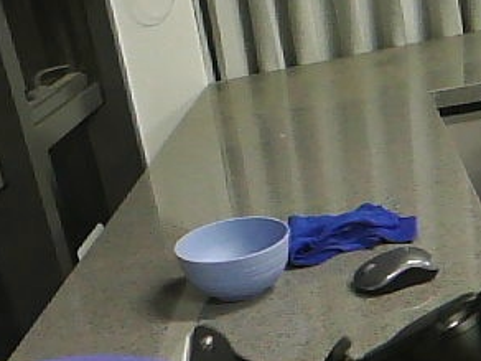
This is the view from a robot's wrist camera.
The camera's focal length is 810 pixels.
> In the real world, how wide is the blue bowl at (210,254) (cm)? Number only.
12.6
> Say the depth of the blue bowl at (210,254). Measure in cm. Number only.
105.6
